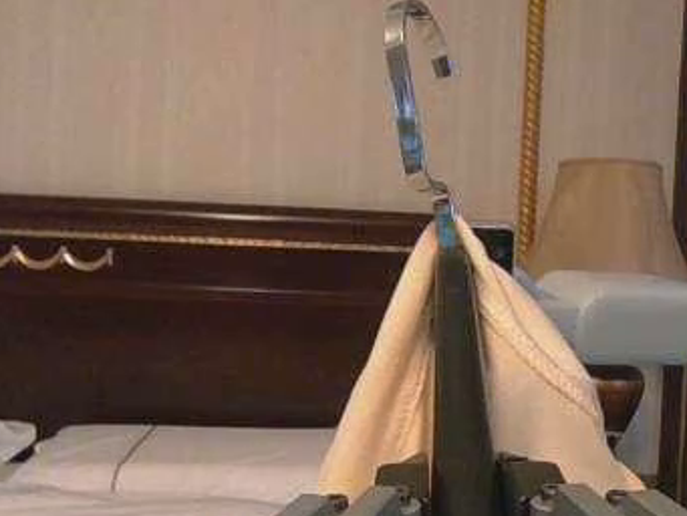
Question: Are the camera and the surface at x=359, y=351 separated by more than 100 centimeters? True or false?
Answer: true

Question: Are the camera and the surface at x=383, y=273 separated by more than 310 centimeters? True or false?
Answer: false

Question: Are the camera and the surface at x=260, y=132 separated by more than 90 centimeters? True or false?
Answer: true

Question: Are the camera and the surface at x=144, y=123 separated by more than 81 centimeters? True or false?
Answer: true

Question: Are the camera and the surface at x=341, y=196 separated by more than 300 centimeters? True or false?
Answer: false

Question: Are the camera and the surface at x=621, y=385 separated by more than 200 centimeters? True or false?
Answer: false

